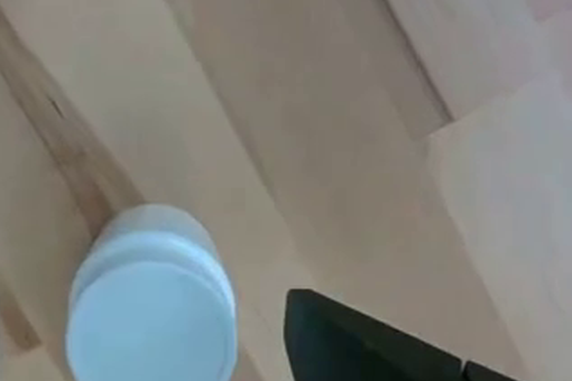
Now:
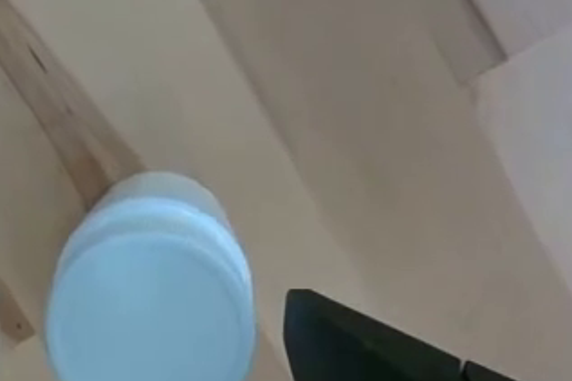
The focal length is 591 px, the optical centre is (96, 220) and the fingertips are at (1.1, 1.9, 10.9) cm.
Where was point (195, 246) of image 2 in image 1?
[189, 273]
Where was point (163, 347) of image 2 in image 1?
[161, 355]
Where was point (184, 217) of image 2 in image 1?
[180, 248]
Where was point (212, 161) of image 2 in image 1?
[202, 197]
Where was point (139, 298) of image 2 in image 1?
[144, 315]
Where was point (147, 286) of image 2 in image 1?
[150, 305]
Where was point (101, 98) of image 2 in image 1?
[111, 142]
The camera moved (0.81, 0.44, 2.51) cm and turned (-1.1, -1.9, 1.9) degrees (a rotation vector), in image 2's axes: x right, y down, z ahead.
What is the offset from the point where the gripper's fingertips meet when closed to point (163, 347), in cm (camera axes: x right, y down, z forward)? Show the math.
In image 1: (161, 355)
Lens distortion: small
Without the rotation = (161, 355) rotated by (1.1, 1.9, -1.9) degrees = (185, 341)
Disparity in x = 185 - 163 = 22 px
Pixels from centre = 185 - 96 = 89 px
Depth = (focal length * move right - pixels from centre * move ahead) / disparity = (591 * 0.81 - 89 * 2.51) / 22 = (478.71 - 223.39) / 22 = 255.32 / 22 = 11.6 cm
Right of the camera = (x - centre x) * depth / focal length = (163 - 96) * 11.6 / 591 = 1.3 cm
Down from the camera = (y - centre y) * depth / focal length = (347 - 220) * 11.6 / 591 = 2.5 cm
Offset = (right, down, depth) - fingertips = (1.3, 2.5, 11.6) - (1.1, 1.9, 10.9) = (0.2, 0.6, 0.7) cm
Between the fingers? yes
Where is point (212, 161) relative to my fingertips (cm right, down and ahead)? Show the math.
In image 1: (202, 197)
Lens distortion: small
Without the rotation = (202, 197) rotated by (1.1, 1.9, -1.9) degrees = (221, 182)
Disparity in y = 182 - 161 = 21 px
Pixels from centre = 182 - 220 = -38 px
Depth = (focal length * move down - pixels from centre * move ahead) / disparity = (591 * 0.44 - (-38) * 2.51) / 21 = (260.04 - (-95.38)) / 21 = 355.42 / 21 = 16.9 cm
Right of the camera = (x - centre x) * depth / focal length = (212 - 96) * 16.9 / 591 = 3.3 cm
Down from the camera = (y - centre y) * depth / focal length = (161 - 220) * 16.9 / 591 = -1.7 cm
Offset = (right, down, depth) - fingertips = (3.3, -1.7, 16.9) - (1.1, 1.9, 10.9) = (2.2, -3.6, 6.0) cm
Between the fingers? no
